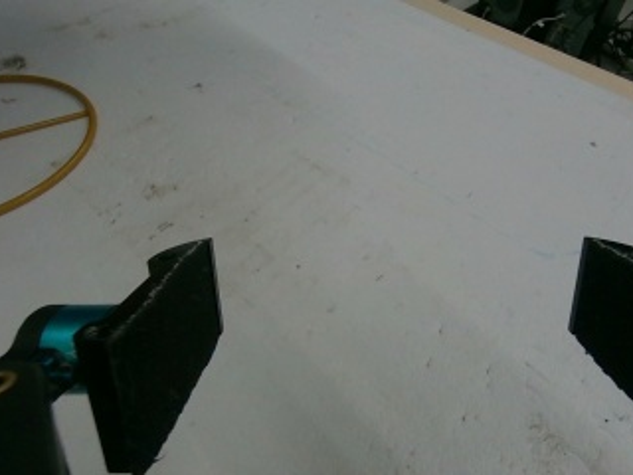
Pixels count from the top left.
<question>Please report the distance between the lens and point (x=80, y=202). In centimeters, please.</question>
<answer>Roughly 26.8 cm</answer>
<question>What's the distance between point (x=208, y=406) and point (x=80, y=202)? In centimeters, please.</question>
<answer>Roughly 15.5 cm</answer>
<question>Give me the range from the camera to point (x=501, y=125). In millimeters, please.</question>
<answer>Roughly 312 mm</answer>
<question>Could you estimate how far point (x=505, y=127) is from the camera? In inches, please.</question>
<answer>Roughly 12.2 in</answer>
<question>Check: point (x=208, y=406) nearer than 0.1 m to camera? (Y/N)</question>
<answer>N</answer>
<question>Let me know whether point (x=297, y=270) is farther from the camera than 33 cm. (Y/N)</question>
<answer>N</answer>
